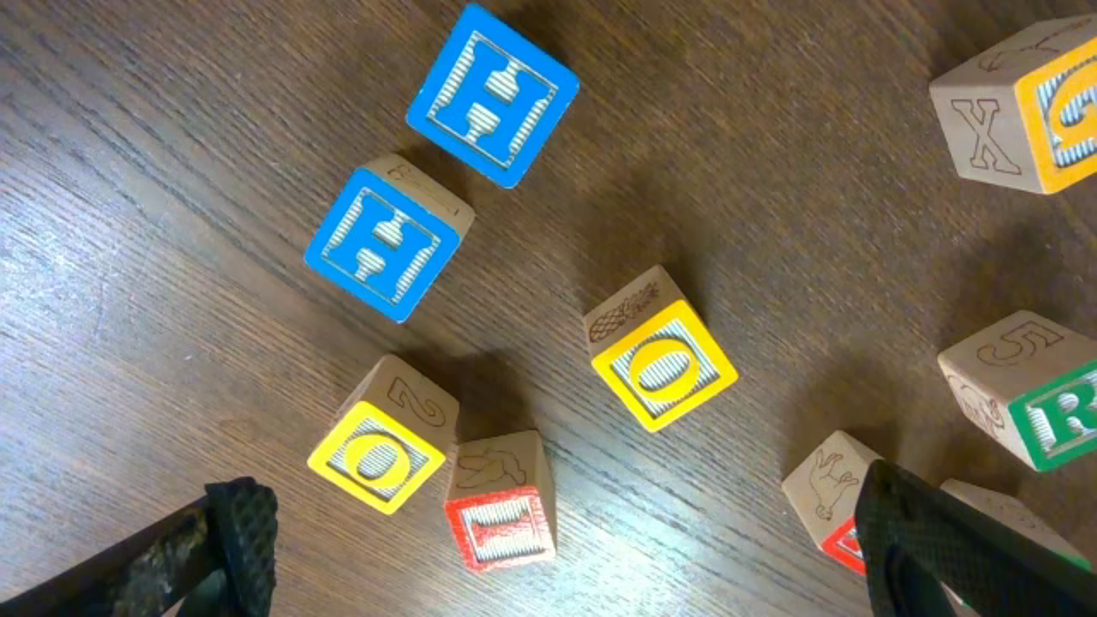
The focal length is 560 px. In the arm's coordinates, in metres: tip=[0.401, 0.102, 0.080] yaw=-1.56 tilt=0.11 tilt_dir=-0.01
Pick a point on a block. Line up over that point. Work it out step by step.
Block: pixel (497, 93)
Spot straight below the gripper: (546, 320)
Offset right in the picture: about -0.011 m
Offset up in the picture: about 0.067 m
Picture right, in the arm's axes = (cos(yaw), sin(yaw)) = (cos(-1.56), sin(-1.56)) = (0.011, -1.000)
Picture up, in the arm's axes = (-sin(yaw), cos(yaw)) = (1.000, 0.011)
Move = offset right * picture right + offset up * picture up = -0.011 * (0.011, -1.000) + 0.067 * (1.000, 0.011) = (0.067, 0.012) m
Goal = tip + move = (0.401, 0.102) + (0.067, 0.012) = (0.468, 0.114) m
Length of the move = sqrt(0.067^2 + 0.012^2) = 0.068 m
Lined up before the move (within 0.02 m)? 0.068 >= 0.02, so no
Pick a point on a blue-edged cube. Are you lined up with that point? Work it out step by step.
Blue-edged cube: pixel (398, 221)
Spot straight below the gripper: (546, 320)
Offset right in the picture: about -0.037 m
Offset up in the picture: about 0.038 m
Picture right, in the arm's axes = (cos(yaw), sin(yaw)) = (cos(-1.56), sin(-1.56)) = (0.011, -1.000)
Picture up, in the arm's axes = (-sin(yaw), cos(yaw)) = (1.000, 0.011)
Move = offset right * picture right + offset up * picture up = -0.037 * (0.011, -1.000) + 0.038 * (1.000, 0.011) = (0.038, 0.037) m
Goal = tip + move = (0.401, 0.102) + (0.038, 0.037) = (0.439, 0.139) m
Length of the move = sqrt(0.038^2 + 0.037^2) = 0.053 m
Lined up (within 0.02 m)? 0.053 >= 0.02, so no
